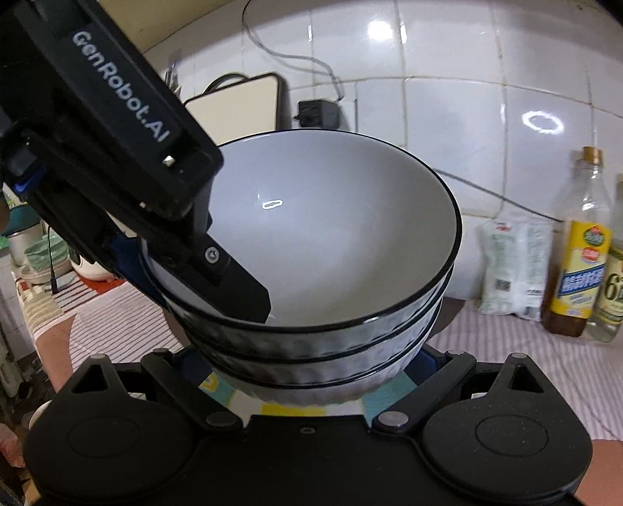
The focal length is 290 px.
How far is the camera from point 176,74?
1.717ft

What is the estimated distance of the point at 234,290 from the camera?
0.10m

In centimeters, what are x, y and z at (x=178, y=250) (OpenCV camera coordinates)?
(-3.8, -0.6, 8.0)

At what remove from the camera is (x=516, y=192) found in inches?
12.63

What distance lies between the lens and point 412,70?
0.33 metres

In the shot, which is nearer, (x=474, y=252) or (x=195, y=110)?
(x=474, y=252)

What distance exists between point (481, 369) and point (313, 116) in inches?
14.68

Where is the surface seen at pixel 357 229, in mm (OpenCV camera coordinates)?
(25, -21, 142)

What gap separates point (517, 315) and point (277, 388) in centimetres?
40.3

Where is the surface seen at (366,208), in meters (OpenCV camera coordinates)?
(0.029, -0.031, 0.138)

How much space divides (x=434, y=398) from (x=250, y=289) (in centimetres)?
7.3

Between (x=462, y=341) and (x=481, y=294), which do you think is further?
(x=481, y=294)

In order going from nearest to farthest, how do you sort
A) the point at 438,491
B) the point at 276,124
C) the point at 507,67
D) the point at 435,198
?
the point at 438,491 → the point at 435,198 → the point at 507,67 → the point at 276,124

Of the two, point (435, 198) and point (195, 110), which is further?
point (195, 110)

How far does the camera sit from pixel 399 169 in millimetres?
121

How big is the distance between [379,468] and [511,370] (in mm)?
56

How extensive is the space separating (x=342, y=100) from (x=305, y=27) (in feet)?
0.53

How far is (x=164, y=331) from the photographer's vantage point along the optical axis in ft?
1.18

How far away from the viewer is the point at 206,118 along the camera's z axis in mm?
504

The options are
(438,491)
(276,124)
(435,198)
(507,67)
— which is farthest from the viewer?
(276,124)

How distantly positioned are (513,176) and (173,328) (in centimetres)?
52.3

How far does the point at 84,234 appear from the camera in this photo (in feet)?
0.34

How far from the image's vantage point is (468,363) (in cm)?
8.0
